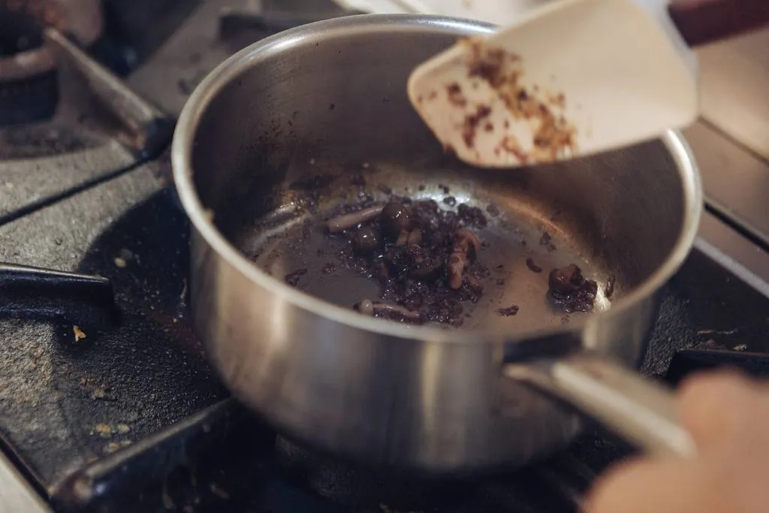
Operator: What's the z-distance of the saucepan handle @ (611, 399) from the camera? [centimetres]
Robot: ~31.2 cm
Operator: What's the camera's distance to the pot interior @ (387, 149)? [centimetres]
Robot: ~49.6 cm
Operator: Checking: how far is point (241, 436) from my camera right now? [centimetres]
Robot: ~37.8 cm
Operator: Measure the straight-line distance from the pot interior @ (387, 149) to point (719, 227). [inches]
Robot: ~5.1 in
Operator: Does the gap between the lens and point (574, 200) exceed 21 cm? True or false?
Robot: true
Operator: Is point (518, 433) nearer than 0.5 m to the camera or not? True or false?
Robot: true
